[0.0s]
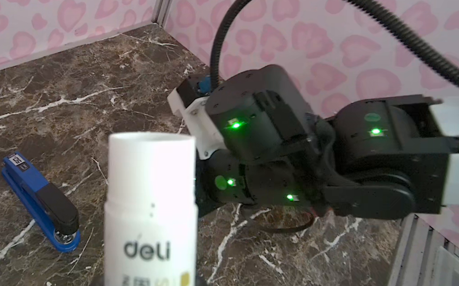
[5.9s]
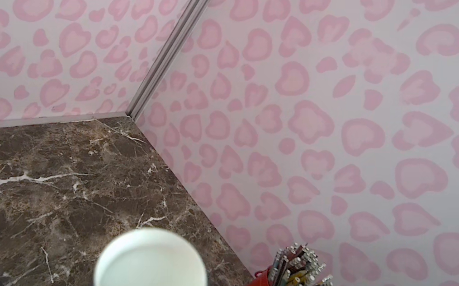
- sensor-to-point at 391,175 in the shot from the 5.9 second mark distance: 68.4 centimetres
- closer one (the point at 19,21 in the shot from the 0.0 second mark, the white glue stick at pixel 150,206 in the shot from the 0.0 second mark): the white glue stick at pixel 150,206 in the shot from the 0.0 second mark
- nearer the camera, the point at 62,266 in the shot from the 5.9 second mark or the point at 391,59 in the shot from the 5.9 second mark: the point at 62,266 in the shot from the 5.9 second mark
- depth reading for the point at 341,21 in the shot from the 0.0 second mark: 66.6 centimetres
